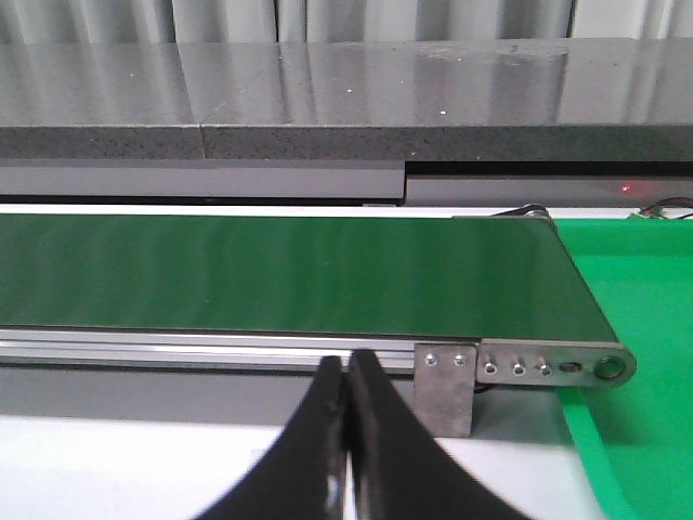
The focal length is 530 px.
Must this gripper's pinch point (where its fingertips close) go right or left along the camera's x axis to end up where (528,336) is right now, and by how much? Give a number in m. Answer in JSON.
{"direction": "right", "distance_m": 0.095}

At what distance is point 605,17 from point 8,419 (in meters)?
1.085

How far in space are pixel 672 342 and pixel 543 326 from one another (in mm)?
148

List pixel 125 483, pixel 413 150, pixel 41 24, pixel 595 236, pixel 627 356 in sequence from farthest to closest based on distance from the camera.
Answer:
pixel 41 24 > pixel 413 150 > pixel 595 236 > pixel 125 483 > pixel 627 356

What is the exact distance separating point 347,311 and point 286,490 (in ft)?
0.805

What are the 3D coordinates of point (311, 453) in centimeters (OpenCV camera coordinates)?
(-0.6, 2.9, 7.6)

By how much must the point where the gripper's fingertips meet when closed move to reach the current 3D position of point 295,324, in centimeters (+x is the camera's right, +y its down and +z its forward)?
(-3.3, 1.2, 18.6)

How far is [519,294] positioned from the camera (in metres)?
0.320

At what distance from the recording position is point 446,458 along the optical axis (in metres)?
0.075

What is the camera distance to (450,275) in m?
0.342

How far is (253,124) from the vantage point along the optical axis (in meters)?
0.568

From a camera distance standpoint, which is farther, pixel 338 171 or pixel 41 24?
pixel 41 24

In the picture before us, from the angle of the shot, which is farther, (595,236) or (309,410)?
(595,236)

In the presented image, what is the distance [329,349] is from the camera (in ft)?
0.978

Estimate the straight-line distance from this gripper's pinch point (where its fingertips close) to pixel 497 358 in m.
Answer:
0.184

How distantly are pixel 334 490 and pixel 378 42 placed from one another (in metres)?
1.056

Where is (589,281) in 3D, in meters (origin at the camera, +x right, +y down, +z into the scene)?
(0.201, 0.027, 0.449)

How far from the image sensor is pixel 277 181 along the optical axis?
1.970 feet

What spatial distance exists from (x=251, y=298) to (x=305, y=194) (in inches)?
11.59

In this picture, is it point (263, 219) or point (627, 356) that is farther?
point (263, 219)

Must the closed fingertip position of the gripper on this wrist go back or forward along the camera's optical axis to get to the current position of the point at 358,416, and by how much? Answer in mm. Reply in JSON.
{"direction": "back", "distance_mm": 29}

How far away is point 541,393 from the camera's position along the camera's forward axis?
0.340 metres

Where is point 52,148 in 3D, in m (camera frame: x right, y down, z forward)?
(-0.329, -0.110, 0.591)

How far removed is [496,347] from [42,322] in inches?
10.26

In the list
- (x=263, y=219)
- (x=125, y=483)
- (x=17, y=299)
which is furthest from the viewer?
(x=263, y=219)

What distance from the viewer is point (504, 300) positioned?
0.315m

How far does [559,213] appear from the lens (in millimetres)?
564
